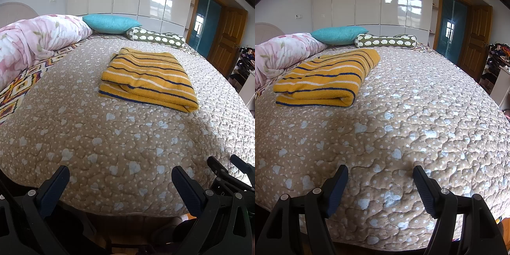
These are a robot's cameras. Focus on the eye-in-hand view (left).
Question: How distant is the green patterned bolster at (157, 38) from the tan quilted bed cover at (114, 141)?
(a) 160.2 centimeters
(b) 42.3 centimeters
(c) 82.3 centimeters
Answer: c

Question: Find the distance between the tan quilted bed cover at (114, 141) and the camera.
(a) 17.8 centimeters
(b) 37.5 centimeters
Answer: a

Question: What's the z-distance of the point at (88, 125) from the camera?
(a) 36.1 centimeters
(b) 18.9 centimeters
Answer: b

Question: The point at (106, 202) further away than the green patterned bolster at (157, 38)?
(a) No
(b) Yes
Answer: a

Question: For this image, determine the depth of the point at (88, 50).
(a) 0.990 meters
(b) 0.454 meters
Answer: b

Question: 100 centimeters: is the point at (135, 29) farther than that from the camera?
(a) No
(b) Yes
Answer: a

